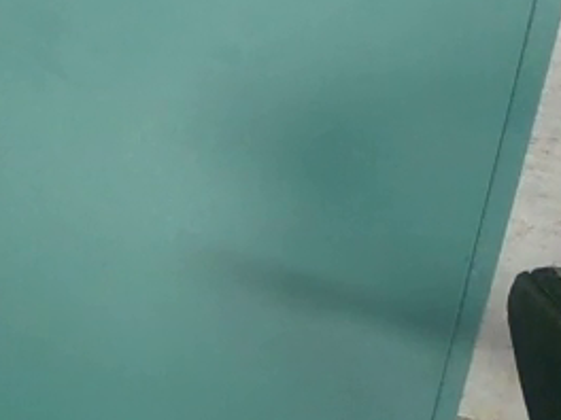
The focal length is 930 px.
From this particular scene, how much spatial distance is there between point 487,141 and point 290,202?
0.046 metres

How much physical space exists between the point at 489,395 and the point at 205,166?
0.081 meters

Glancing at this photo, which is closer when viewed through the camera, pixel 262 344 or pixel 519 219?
pixel 519 219

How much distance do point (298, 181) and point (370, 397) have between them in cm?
5.1

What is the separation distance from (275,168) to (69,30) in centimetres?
6.2

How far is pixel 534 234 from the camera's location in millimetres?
189

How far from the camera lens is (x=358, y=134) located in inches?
7.84

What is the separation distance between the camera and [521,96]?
0.184m

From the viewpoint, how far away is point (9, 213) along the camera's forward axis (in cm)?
23.9

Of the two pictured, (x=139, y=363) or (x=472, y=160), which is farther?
(x=139, y=363)

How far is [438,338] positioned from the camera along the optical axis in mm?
200

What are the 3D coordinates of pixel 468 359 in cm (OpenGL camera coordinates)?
(4.0, -3.2, -19.9)

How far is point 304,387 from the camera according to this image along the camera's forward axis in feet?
0.706

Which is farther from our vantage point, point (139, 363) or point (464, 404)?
point (139, 363)

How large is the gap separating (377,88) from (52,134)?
85 mm

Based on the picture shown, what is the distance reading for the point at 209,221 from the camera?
217 millimetres

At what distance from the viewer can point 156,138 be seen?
21.8cm

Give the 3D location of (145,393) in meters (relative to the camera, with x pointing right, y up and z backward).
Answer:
(-0.034, -0.046, -0.232)

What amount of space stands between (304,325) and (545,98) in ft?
0.241

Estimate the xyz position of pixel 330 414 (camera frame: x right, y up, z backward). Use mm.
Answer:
(11, -47, -214)

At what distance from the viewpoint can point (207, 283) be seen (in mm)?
220
